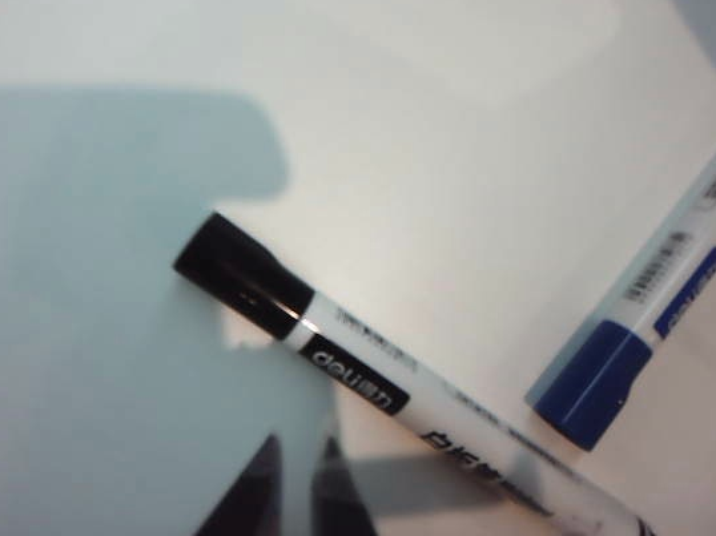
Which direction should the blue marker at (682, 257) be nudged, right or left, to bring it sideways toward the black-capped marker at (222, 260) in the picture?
left
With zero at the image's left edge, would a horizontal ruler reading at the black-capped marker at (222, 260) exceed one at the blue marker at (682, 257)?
no
